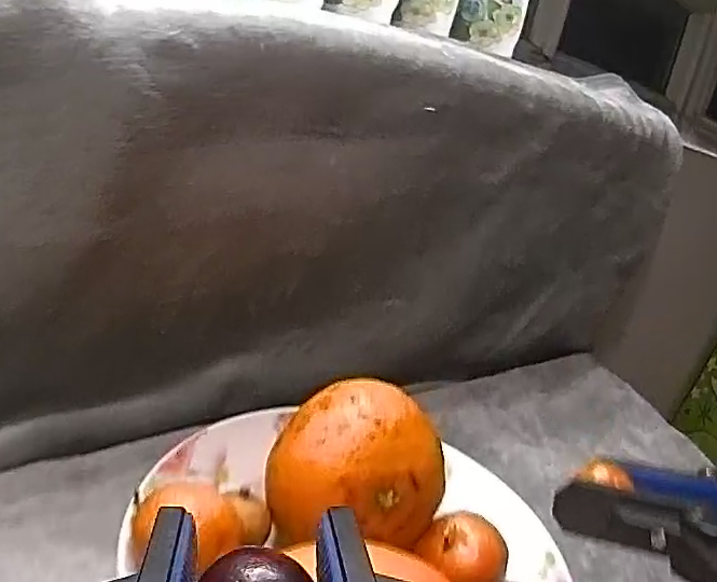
Prompt: Tell which is farther away: the spot at (557, 5) or the spot at (425, 79).
Response: the spot at (557, 5)

Prompt: Tell me if the spot at (16, 40) is nearer to the camera than 0.3 m. Reply YES or NO.
Response: YES

Prompt: Is the spot at (534, 490) out past 0.2 m from the camera? Reply YES or NO.
Response: YES

Prompt: What distance is the spot at (583, 155) from the camera at?
Response: around 0.387 m

Prompt: The spot at (344, 276) or the spot at (496, 400), which one's closer?
Response: the spot at (344, 276)

Prompt: how far away is the spot at (344, 276) from the spot at (557, 5)
Response: around 1.311 m

